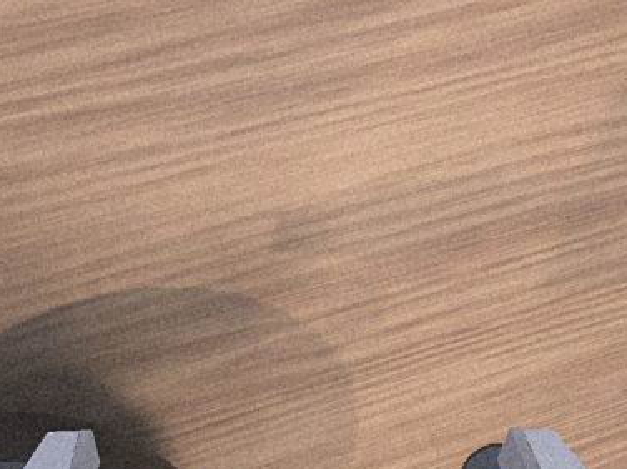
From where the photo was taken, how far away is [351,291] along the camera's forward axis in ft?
0.636

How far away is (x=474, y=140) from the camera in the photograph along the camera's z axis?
180mm

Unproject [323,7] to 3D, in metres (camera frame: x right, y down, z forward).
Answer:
(0.002, -0.055, 0.146)

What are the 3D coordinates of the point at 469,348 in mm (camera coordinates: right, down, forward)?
(54, 40, 223)

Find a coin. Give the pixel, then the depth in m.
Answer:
(483, 466), 0.258 m

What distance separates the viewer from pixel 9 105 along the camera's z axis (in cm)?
13.4

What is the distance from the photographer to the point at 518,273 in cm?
21.2

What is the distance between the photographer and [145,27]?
0.135 meters

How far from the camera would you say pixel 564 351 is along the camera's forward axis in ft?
0.789

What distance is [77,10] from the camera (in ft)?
0.422

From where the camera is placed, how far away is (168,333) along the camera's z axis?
180 mm

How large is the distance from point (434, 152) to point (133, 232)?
8.7 centimetres
